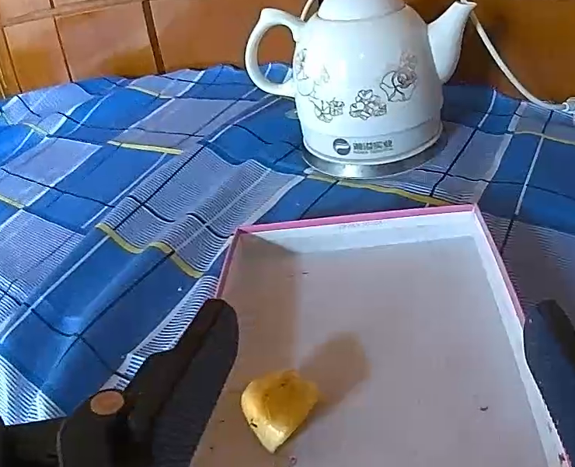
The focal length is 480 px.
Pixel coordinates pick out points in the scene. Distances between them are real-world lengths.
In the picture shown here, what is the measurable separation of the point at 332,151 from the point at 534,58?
10.62 inches

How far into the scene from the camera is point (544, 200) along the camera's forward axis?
1.190 feet

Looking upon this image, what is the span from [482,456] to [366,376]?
84mm

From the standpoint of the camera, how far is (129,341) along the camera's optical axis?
32.9 cm

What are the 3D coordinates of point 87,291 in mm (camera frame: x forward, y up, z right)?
(377, -52, -170)

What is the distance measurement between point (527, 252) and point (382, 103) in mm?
178

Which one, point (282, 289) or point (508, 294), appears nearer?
point (508, 294)

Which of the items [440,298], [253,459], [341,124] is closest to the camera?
[253,459]

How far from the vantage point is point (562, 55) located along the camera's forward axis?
17.67 inches

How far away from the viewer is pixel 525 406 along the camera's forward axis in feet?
0.750

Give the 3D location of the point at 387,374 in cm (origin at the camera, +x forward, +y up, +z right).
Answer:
(27.0, -8.4, 5.6)

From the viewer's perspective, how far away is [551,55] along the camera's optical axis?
45.7cm

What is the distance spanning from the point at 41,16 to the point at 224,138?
2.728 feet

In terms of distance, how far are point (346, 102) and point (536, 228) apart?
7.68 inches

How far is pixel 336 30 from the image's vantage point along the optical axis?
0.391 m

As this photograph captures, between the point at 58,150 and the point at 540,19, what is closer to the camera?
the point at 540,19

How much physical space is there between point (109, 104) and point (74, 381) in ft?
1.855

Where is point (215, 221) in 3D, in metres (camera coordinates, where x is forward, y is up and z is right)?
(0.426, 0.010, -0.065)

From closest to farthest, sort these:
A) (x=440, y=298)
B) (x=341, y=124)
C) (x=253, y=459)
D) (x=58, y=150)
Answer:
(x=253, y=459) < (x=440, y=298) < (x=341, y=124) < (x=58, y=150)

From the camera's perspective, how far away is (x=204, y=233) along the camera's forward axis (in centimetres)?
41.5

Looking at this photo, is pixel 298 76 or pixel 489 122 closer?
pixel 298 76

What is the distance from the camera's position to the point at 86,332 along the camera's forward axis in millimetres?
317

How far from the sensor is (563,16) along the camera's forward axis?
421 millimetres
